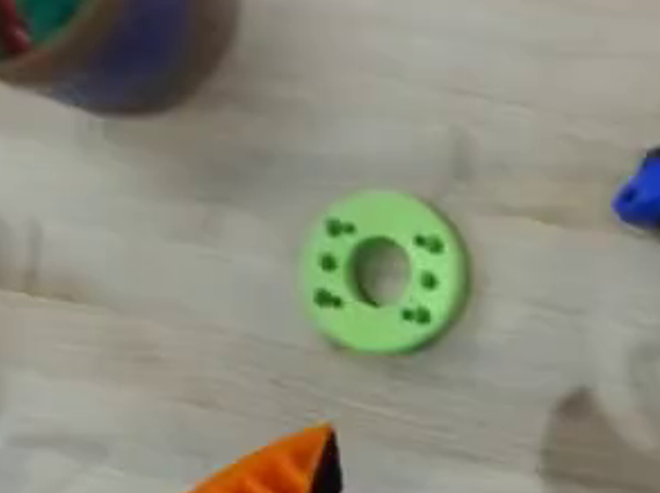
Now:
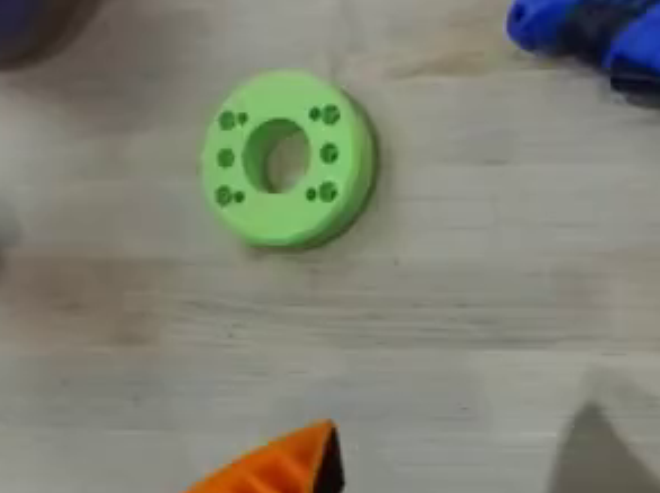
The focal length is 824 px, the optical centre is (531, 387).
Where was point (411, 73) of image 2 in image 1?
[510, 212]
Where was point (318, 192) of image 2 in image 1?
[413, 314]
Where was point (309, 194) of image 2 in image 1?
[405, 314]
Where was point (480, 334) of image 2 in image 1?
[538, 463]
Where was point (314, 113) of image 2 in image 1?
[419, 240]
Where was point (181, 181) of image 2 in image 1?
[273, 264]
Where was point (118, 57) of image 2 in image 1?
[225, 130]
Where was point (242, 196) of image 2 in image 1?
[339, 302]
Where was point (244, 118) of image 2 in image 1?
[351, 228]
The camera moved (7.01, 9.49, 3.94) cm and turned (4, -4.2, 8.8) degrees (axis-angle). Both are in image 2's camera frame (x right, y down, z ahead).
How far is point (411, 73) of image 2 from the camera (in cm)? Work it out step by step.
Match in image 1: (510, 212)
Lens distortion: small
Corrected for the turn = (510, 212) rotated by (-4, 4.2, -8.8) degrees = (548, 272)
Shift in y = 272 − 73 = 199 px
Pixels from centre = 272 − 387 = -115 px
Depth = (focal length × move down − pixels from centre × move ahead) / shift = (824 × 9.49 − (-115) × 3.94) / 199 = (7819.76 − (-453.1)) / 199 = 8272.86 / 199 = 41.6 cm
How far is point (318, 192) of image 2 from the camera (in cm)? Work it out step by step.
Match in image 1: (413, 314)
Lens distortion: small
Corrected for the turn = (413, 314) rotated by (-4, 4.2, -8.8) degrees = (469, 386)
Shift in y = 386 − 192 = 194 px
Pixels from centre = 386 − 387 = -1 px
Depth = (focal length × move down − pixels from centre × move ahead) / shift = (824 × 9.49 − (-1) × 3.94) / 194 = (7819.76 − (-3.94)) / 194 = 7823.7 / 194 = 40.3 cm
